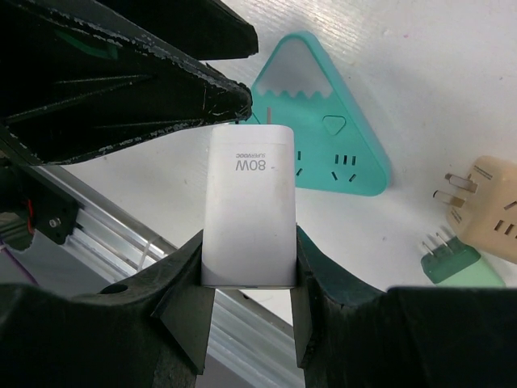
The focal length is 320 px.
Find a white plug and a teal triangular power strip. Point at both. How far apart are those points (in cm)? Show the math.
White plug: at (250, 213), depth ~ 10.4 cm
Teal triangular power strip: at (340, 155), depth ~ 24.1 cm
Gap in the image plane ~ 7.1 cm
Depth gap = 24.1 - 10.4 = 13.7 cm
Total distance = sqrt(gap in the image plane**2 + depth gap**2) = sqrt(7.1**2 + 13.7**2) = 15.4 cm
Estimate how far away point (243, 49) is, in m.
0.146
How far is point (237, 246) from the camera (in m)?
0.101
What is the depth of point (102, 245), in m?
0.394
